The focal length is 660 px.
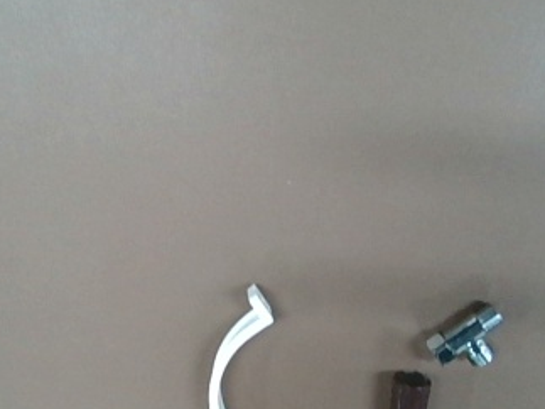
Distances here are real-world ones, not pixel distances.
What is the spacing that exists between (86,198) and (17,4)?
0.141 m

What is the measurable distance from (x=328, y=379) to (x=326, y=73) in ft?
0.775

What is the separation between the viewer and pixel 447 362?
1.640 feet

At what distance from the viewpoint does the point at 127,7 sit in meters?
0.465

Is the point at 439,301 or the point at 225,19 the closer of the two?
the point at 225,19

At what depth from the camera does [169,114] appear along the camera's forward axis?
479 millimetres

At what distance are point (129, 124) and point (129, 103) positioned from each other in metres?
0.014

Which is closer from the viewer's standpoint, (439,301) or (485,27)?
(485,27)

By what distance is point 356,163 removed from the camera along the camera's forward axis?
1.597ft

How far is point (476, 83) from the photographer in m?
0.476

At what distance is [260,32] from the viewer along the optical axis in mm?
469

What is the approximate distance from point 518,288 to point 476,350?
58 mm

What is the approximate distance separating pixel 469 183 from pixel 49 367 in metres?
0.360

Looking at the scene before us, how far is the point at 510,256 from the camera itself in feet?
1.641

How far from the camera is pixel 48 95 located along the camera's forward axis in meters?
0.476

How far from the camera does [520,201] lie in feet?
1.615

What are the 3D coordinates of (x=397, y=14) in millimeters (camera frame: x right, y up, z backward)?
(85, 128, -467)

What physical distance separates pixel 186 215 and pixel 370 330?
16.9 centimetres

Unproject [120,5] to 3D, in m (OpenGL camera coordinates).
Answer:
(-0.105, 0.135, -0.465)

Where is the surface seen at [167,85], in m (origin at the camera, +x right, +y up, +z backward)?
(-0.075, 0.083, -0.476)
